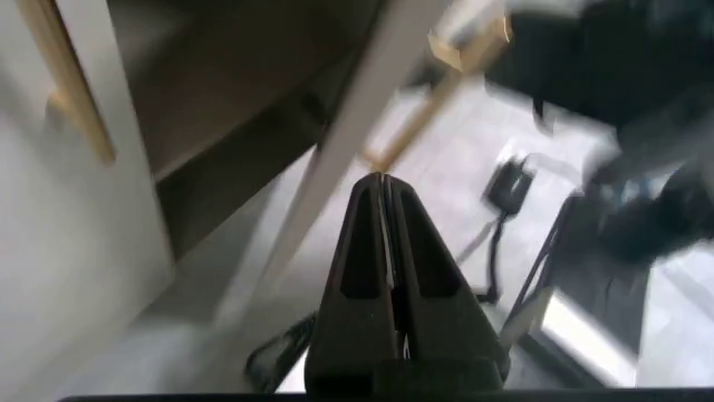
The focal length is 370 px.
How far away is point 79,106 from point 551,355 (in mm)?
452

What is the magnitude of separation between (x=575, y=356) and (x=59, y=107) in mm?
488

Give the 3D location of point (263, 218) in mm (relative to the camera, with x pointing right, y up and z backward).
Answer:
(-200, -28, -790)

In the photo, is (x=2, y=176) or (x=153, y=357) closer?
(x=2, y=176)

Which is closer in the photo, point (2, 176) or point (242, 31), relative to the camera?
point (2, 176)

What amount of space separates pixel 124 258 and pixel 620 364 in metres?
0.571

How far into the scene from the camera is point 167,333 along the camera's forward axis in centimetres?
64.7

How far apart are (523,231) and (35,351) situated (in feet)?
3.712

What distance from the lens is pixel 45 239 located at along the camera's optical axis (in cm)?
26.1

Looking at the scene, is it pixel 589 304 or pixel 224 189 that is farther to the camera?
pixel 224 189

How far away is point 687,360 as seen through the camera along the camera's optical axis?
1082mm

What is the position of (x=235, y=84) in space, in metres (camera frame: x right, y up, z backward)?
(-0.146, 0.148, -0.441)

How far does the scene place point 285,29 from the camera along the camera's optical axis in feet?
1.655

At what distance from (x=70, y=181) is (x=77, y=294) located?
19.3 centimetres

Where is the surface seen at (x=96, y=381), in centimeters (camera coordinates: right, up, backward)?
(-41.9, -28.4, -57.7)

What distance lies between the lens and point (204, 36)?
0.446m

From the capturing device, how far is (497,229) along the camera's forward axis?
106.6 cm

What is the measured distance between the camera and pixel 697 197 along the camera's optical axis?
400mm

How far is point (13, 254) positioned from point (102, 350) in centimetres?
44.3

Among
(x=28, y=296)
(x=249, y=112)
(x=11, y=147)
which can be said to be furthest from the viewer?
(x=249, y=112)

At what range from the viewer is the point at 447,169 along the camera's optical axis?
1062 mm

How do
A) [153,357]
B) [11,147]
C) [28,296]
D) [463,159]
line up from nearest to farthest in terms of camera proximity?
[11,147]
[28,296]
[153,357]
[463,159]

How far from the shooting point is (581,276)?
46.0 centimetres
